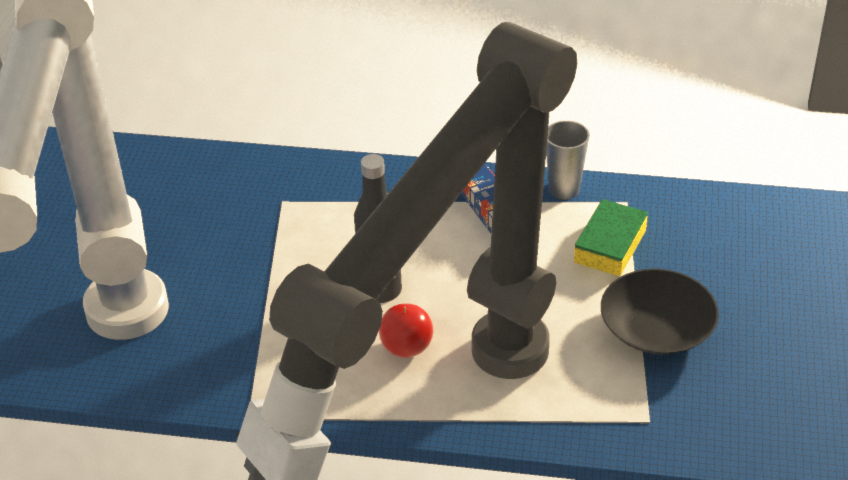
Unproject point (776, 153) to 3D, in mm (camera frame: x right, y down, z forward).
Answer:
(767, -188, 3193)

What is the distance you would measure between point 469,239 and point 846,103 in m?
1.462

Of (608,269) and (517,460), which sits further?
(608,269)

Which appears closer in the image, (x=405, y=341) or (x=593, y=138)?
(x=405, y=341)

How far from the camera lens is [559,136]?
217.6 cm

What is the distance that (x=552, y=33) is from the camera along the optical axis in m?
3.547

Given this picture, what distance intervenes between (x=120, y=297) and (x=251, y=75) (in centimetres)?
154.4

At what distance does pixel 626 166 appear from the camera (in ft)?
10.413

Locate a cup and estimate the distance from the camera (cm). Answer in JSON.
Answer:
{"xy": [566, 157], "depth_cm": 212.9}

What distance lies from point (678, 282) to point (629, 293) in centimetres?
6.9

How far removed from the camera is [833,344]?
1.966 metres

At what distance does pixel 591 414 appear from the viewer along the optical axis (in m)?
1.884

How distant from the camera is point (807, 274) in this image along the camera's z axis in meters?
2.066

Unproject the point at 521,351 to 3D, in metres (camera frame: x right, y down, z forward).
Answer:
(0.128, 0.146, 1.920)

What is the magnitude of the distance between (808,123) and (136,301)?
5.946ft

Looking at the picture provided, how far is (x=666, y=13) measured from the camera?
359.7 centimetres

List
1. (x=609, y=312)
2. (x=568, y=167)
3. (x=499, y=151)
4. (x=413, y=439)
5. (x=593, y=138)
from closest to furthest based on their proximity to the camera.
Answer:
(x=499, y=151)
(x=413, y=439)
(x=609, y=312)
(x=568, y=167)
(x=593, y=138)

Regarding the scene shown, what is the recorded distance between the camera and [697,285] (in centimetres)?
200.5
